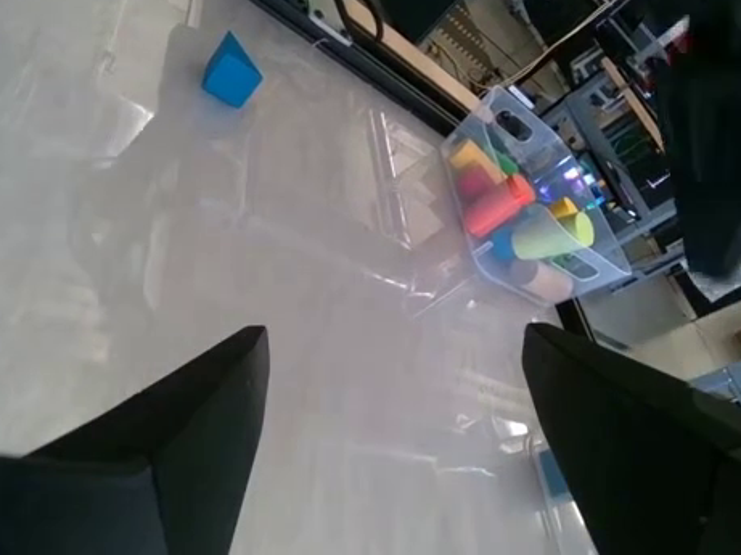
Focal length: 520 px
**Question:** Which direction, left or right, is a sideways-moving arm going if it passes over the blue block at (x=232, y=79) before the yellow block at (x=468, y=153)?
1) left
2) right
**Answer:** 2

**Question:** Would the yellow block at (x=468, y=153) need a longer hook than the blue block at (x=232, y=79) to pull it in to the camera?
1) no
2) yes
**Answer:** 2

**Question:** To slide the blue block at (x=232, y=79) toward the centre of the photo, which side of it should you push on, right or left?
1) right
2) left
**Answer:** 2

